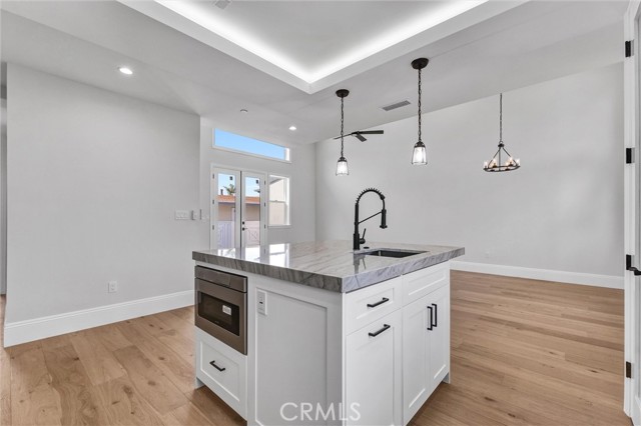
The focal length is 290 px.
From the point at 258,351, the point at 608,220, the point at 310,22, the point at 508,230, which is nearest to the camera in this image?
the point at 258,351

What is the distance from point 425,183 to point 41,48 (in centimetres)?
603

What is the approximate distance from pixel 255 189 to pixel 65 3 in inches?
186

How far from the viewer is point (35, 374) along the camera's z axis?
2160mm

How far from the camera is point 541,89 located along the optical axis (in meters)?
4.93

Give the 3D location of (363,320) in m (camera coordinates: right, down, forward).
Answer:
(0.18, 0.46, 1.21)

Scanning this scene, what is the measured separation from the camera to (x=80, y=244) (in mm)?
3084

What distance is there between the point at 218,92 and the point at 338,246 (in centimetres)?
244

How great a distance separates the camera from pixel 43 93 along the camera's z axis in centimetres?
288

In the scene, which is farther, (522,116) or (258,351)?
(522,116)

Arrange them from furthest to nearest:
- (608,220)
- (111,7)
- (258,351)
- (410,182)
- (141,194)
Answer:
(410,182) → (608,220) → (141,194) → (111,7) → (258,351)

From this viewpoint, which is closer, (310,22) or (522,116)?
(310,22)

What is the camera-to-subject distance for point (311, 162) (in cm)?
803

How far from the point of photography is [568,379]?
6.72ft

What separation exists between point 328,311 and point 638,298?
1835mm

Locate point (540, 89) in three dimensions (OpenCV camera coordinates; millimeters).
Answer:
(3805, -2141, 4941)

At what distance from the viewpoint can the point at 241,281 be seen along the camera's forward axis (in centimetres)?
156

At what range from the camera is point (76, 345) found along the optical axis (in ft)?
8.78

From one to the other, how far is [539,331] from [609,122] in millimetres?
3740

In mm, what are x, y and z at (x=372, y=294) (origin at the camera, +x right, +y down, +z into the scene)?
(229, 362, 1267)

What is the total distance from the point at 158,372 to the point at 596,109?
6.66 m

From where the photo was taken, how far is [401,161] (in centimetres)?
652

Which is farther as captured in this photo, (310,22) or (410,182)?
(410,182)
